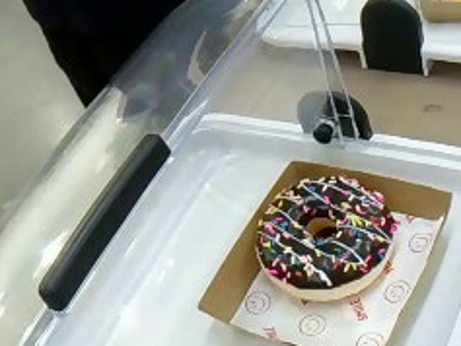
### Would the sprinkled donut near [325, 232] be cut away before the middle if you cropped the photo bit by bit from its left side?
no

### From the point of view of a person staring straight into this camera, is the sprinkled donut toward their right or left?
left

